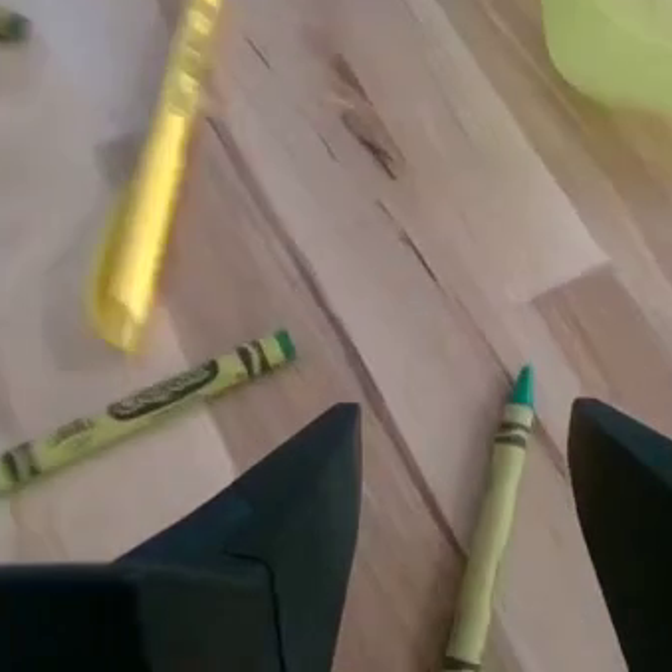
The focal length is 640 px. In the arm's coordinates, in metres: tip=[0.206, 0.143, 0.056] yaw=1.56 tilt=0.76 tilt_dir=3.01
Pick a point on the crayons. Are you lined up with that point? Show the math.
Crayons: pixel (494, 494)
Where the gripper would land if it went straight down: (410, 485)
Offset right in the picture ≈ 0.023 m
Offset up in the picture ≈ -0.002 m
Picture right, in the arm's axes = (cos(yaw), sin(yaw)) = (cos(1.56), sin(1.56)) = (0.011, 1.000)
Picture up, in the arm's axes = (-sin(yaw), cos(yaw)) = (-1.000, 0.011)
Move = offset right · picture right + offset up · picture up = 0.023 · (0.011, 1.000) + (-0.002) · (-1.000, 0.011) = (0.002, 0.023) m
Goal = tip + move = (0.206, 0.143) + (0.002, 0.023) = (0.208, 0.166) m
Distance to move = √(0.002² + 0.023²) = 0.023 m
Lined up (within 0.02 m)? 0.023 ≥ 0.02, so no
